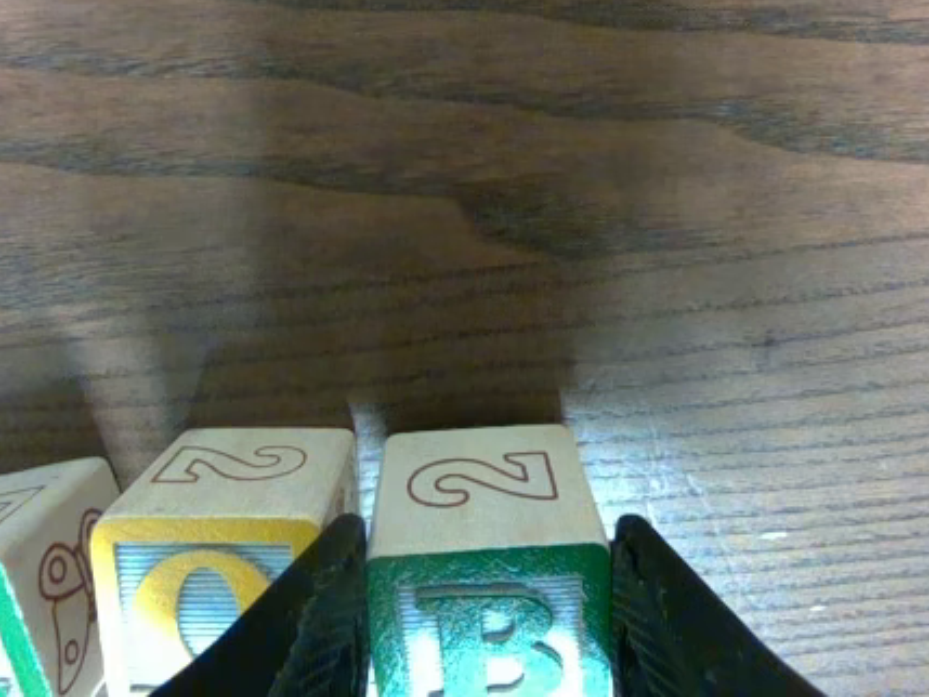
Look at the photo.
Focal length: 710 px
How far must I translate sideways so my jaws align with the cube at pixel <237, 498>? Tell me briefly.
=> Approximately 3.1 cm left.
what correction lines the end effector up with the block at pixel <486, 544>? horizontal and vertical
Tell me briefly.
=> It needs 0.2 cm right and 1.2 cm up.
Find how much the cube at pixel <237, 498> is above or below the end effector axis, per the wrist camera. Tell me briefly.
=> Should be 0.8 cm up.
